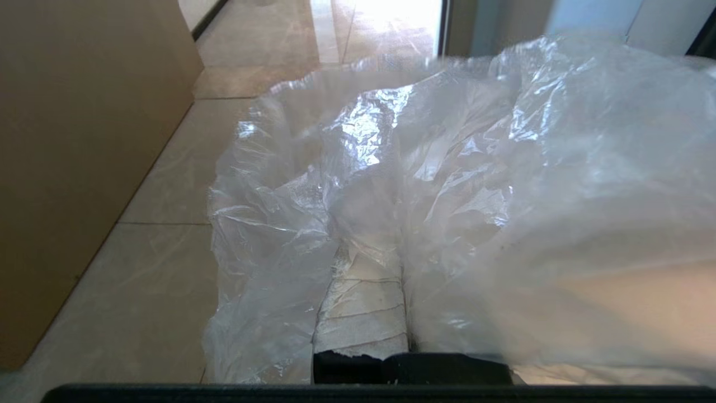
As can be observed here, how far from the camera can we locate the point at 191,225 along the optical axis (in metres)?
0.999

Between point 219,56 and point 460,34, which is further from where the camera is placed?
point 219,56

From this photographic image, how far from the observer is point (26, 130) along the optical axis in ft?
2.511

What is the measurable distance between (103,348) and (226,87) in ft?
3.444

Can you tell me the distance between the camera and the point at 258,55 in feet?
5.390

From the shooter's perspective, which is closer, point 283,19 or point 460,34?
point 460,34

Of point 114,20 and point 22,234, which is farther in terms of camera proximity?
point 114,20

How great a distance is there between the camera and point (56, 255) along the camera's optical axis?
2.740ft

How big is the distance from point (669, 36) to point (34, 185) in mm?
1206

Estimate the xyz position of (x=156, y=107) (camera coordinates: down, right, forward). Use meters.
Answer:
(-0.315, -0.670, 1.193)

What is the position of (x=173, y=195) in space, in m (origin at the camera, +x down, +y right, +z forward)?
(-0.023, -0.557, 1.081)

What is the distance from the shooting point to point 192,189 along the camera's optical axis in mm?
1095

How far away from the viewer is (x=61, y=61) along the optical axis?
33.41 inches

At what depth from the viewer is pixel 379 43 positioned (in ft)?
5.387

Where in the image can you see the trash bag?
(459, 167)

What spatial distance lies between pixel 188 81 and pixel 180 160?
0.445m

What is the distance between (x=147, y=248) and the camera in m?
0.956

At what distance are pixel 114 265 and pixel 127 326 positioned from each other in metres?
0.197
